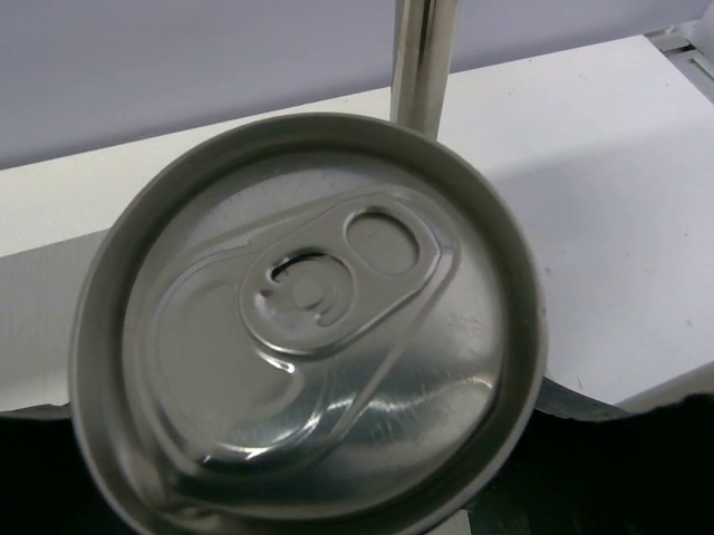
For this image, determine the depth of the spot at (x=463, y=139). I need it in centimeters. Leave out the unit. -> 34.4
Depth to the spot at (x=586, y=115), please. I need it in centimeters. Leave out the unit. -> 35.8
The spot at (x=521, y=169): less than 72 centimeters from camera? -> yes
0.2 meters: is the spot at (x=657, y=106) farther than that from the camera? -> yes
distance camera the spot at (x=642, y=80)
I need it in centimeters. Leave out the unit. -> 38.0
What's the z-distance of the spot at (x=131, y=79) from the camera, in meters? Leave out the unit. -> 0.307
